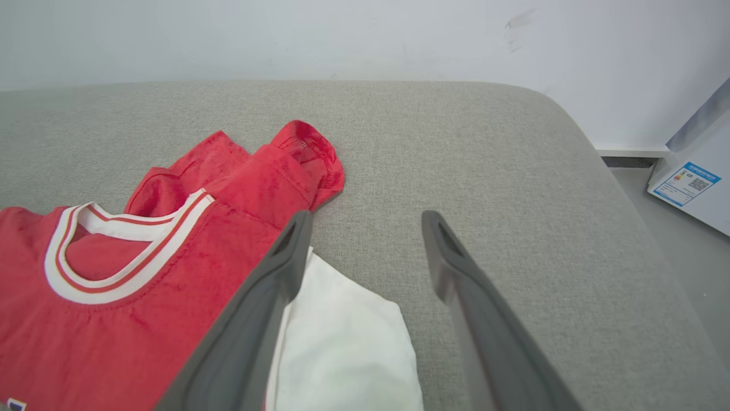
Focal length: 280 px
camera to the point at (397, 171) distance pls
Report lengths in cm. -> Roughly 27.9 centimetres.
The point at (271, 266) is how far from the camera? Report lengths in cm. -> Roughly 8.2 centimetres.
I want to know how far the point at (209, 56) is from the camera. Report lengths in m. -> Roughly 0.567 metres.
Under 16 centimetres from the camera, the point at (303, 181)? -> Nope.
